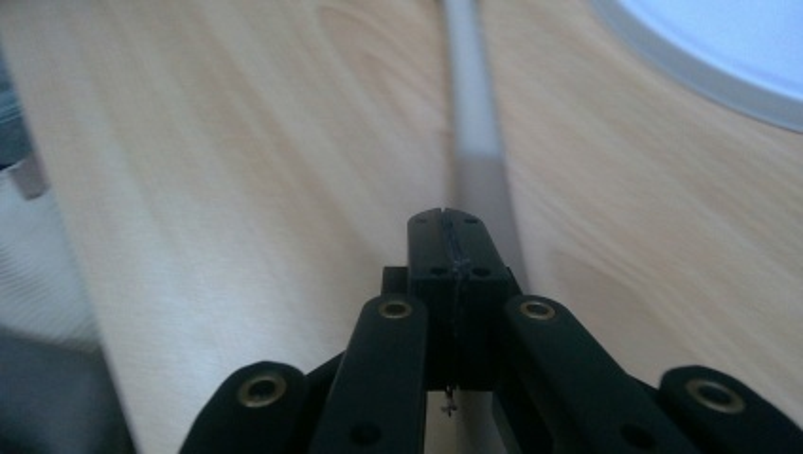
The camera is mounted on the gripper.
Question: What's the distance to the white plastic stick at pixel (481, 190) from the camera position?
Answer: 139 millimeters.

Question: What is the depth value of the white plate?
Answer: 156 millimeters.

